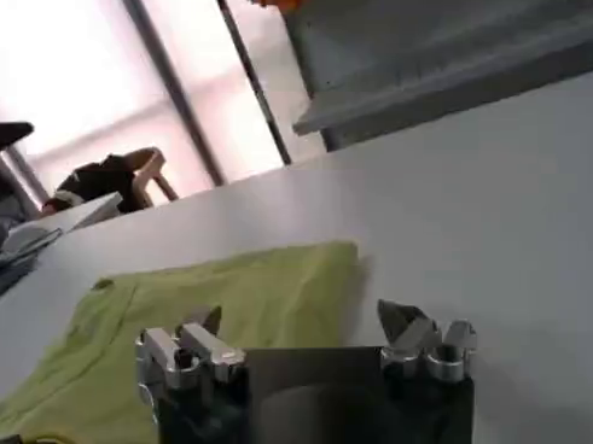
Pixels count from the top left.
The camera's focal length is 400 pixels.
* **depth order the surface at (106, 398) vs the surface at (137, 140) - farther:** the surface at (137, 140)
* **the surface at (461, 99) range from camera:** 132 centimetres
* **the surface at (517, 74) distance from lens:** 125 centimetres
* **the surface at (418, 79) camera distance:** 104 centimetres
